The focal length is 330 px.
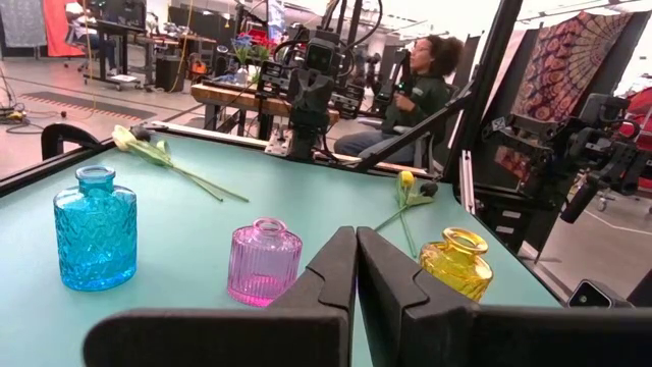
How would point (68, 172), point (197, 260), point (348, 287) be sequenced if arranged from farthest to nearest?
point (68, 172), point (197, 260), point (348, 287)

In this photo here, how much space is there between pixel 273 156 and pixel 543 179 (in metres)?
0.662

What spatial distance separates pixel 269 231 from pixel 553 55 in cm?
304.1

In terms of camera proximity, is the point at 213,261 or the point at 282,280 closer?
the point at 282,280

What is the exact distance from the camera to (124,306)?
30.3cm

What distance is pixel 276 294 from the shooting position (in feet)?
1.096

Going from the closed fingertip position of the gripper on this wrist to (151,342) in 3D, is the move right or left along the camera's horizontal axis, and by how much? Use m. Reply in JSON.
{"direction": "left", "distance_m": 0.029}

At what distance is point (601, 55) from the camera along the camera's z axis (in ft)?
7.135

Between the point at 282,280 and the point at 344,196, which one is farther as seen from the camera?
the point at 344,196

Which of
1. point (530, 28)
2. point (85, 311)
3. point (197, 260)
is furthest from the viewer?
point (530, 28)

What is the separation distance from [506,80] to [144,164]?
334.0 cm

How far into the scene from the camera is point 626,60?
208.6 cm

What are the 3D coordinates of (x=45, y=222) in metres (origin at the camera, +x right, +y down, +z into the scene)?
(-0.335, 0.043, 0.387)

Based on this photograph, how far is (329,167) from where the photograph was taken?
783mm

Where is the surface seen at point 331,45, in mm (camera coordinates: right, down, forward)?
(6, -236, 552)

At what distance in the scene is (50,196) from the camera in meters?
0.440

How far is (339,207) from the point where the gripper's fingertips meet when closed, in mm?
487

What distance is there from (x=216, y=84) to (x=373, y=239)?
76.78 inches

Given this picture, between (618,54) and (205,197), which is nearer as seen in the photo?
(205,197)

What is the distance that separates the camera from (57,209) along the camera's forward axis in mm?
285

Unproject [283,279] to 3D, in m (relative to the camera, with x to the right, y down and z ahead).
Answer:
(-0.044, 0.094, 0.330)

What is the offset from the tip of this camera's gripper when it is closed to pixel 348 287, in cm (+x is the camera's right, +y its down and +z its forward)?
(-0.6, 0.1, -4.4)

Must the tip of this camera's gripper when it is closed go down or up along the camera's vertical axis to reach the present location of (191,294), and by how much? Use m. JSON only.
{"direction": "down", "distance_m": 0.091}

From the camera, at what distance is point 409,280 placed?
6.9cm

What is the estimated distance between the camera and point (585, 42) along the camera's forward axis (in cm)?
227.3

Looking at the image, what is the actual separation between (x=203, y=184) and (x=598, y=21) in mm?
2823

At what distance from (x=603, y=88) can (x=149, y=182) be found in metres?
2.787
